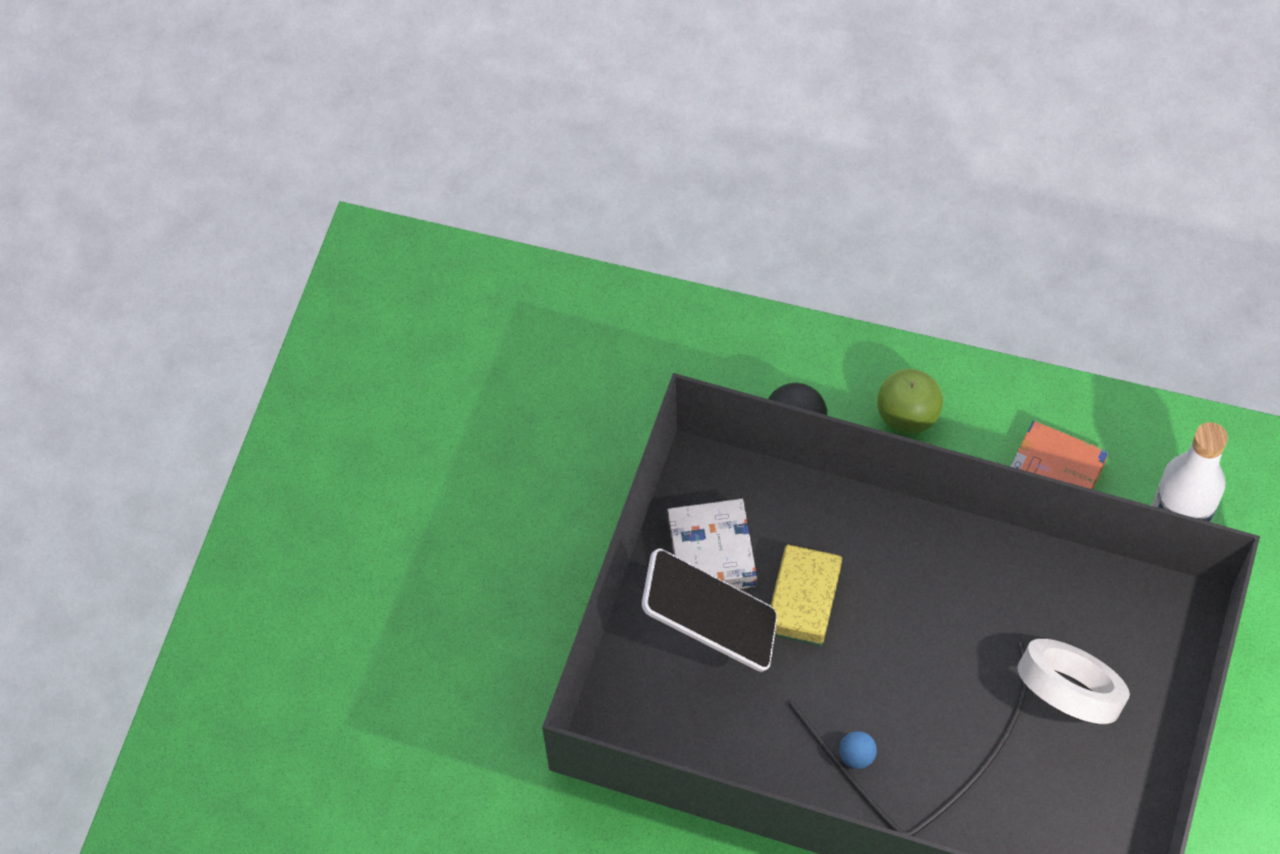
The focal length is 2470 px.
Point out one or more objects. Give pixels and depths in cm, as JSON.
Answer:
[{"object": "phone", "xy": [709, 610], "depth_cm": 241.1}, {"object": "box", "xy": [1060, 456], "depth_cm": 254.9}]

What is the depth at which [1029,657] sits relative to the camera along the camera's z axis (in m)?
2.391

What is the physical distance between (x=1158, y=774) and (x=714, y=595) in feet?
1.533

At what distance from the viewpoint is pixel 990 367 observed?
263.0 centimetres

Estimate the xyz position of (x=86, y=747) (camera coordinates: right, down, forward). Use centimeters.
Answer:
(-69.5, 40.3, 310.1)

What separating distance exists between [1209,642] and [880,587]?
0.332m

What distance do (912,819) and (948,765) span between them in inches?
2.63

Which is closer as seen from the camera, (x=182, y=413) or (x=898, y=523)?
(x=898, y=523)

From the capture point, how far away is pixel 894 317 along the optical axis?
132.30 inches

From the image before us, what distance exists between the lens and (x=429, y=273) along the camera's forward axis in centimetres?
270.1

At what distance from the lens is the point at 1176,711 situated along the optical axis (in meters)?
2.442

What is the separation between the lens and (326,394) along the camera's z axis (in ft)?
8.642

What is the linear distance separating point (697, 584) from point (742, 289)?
1033 mm

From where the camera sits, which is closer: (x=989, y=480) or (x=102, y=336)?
(x=989, y=480)

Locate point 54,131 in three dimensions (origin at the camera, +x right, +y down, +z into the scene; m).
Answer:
(-0.838, -0.423, 3.536)

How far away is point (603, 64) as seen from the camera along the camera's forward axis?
140.43 inches

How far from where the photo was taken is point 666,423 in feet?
8.273

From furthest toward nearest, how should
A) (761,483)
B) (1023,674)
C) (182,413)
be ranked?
(182,413) → (761,483) → (1023,674)
